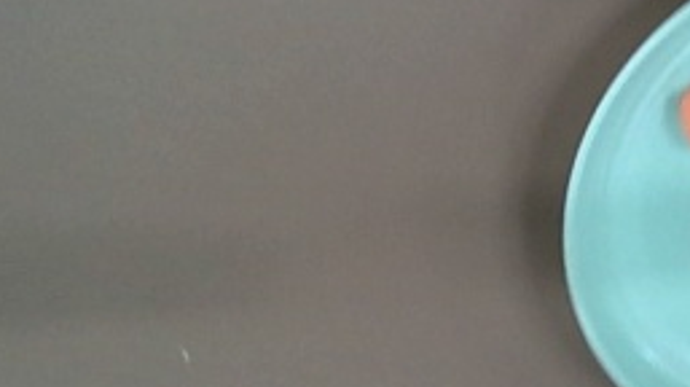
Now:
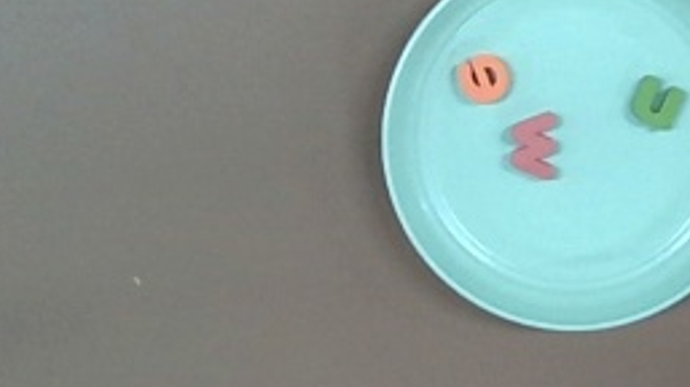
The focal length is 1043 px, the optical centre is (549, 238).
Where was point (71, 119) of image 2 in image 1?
[86, 135]
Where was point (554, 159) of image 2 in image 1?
out of view
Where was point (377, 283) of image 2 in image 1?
[524, 378]
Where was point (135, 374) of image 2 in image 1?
out of view
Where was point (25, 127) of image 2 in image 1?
[17, 143]
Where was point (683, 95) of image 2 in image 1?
out of view
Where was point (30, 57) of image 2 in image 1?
[22, 41]
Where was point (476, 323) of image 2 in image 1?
out of view
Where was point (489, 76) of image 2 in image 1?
out of view
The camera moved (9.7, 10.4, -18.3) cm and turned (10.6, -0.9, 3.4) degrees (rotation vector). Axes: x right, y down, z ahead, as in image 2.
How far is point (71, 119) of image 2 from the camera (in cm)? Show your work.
In image 1: (86, 135)
Lens distortion: small
Corrected for the turn = (86, 135) rotated by (-10.6, 0.9, -3.4) degrees = (105, 356)
Disparity in y = 356 - 119 = 237 px
Pixels from centre = 356 - 238 = 118 px
Depth = (focal length * move down - pixels from centre * move ahead) / disparity = (1043 * 10.4 - 118 * (-18.3)) / 237 = (10847.2 - (-2159.4)) / 237 = 13006.6 / 237 = 54.9 cm
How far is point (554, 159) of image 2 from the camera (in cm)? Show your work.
In image 1: out of view, so can't triangulate
Depth by eye ≈ 55.5 cm
